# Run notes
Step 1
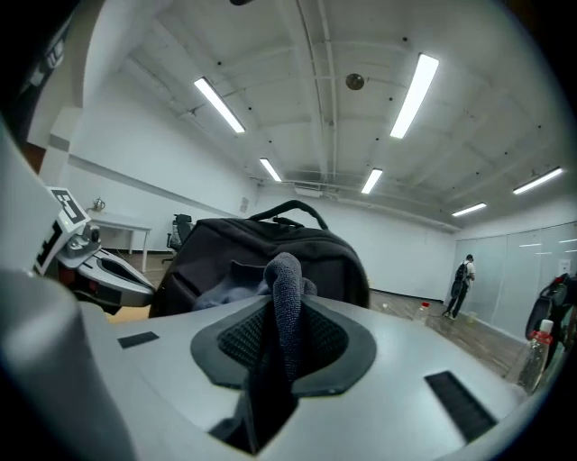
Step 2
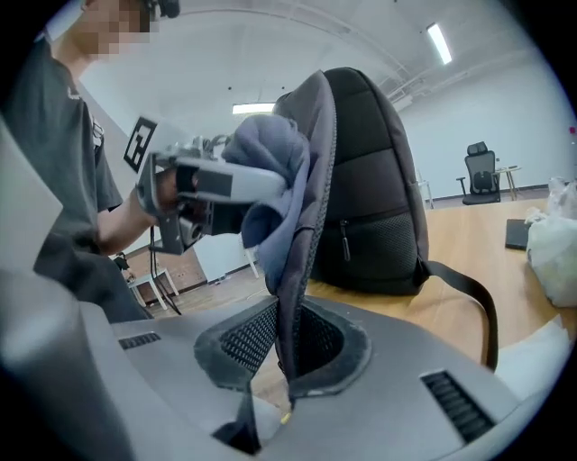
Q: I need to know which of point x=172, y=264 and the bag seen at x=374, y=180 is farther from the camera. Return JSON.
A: {"answer": "point x=172, y=264"}
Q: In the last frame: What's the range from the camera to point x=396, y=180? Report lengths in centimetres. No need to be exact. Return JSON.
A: {"answer_cm": 15}
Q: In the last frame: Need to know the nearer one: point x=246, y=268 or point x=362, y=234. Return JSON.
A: {"answer": "point x=362, y=234"}
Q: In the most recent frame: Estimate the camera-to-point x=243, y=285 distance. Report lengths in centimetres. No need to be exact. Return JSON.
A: {"answer_cm": 240}
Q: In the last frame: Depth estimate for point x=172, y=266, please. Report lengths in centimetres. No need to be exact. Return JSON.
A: {"answer_cm": 273}
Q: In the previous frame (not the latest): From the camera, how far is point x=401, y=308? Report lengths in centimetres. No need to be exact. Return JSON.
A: {"answer_cm": 261}
